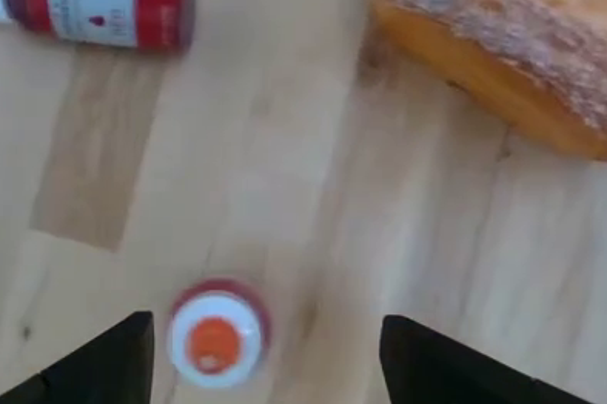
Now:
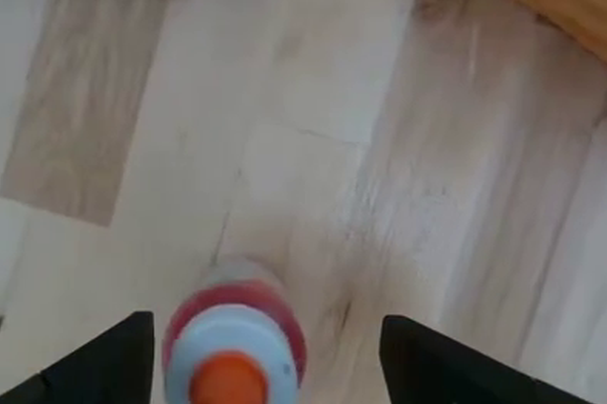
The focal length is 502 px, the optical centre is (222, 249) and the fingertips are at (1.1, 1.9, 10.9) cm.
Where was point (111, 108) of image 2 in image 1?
[121, 157]
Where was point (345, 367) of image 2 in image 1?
[312, 364]
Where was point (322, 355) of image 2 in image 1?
[293, 354]
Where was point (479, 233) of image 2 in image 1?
[415, 250]
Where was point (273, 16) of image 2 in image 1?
[247, 84]
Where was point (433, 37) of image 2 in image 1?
[370, 99]
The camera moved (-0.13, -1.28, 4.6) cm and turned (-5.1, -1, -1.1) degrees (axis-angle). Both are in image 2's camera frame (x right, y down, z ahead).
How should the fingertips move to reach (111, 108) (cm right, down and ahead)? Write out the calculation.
Match in image 1: (121, 157)
Lens distortion: small
Without the rotation = (121, 157) rotated by (5.1, 1, 1.1) degrees = (130, 108)
Parallax in x = 130 − 111 = 19 px
Pixels from centre = 130 − 222 = -92 px
Depth = (focal length × move right − pixels from centre × move ahead) ÷ parallax = (502 × (-0.13) − (-92) × 4.6) ÷ 19 = (-65.26 − (-423.2)) ÷ 19 = 357.94 ÷ 19 = 18.8 cm
Right of the camera = (x − centre x) × depth ÷ focal length = (111 − 222) × 18.8 ÷ 502 = -4.2 cm
Down from the camera = (y − centre y) × depth ÷ focal length = (108 − 249) × 18.8 ÷ 502 = -5.3 cm
From the fingertips = (right, down, depth) − fingertips = (-4.2, -5.3, 18.8) − (1.1, 1.9, 10.9) = (-5.3, -7.2, 7.9) cm
Is that point where the fingertips would close? no
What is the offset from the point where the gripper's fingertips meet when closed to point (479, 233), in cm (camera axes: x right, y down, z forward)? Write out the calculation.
Match in image 1: (415, 250)
Lens distortion: small
Without the rotation = (415, 250) rotated by (5.1, 1, 1.1) degrees = (426, 209)
Parallax in x = 426 − 479 = -53 px
Pixels from centre = 426 − 222 = 204 px
Depth = (focal length × move right − pixels from centre × move ahead) ÷ parallax = (502 × (-0.13) − 204 × 4.6) ÷ (-53) = (-65.26 − 938.4) ÷ (-53) = -1003.66 ÷ (-53) = 18.9 cm
Right of the camera = (x − centre x) × depth ÷ focal length = (479 − 222) × 18.9 ÷ 502 = 9.7 cm
Down from the camera = (y − centre y) × depth ÷ focal length = (233 − 249) × 18.9 ÷ 502 = -0.6 cm
From the fingertips = (right, down, depth) − fingertips = (9.7, -0.6, 18.9) − (1.1, 1.9, 10.9) = (8.6, -2.5, 8.0) cm
Is that point where the fingertips would close? no
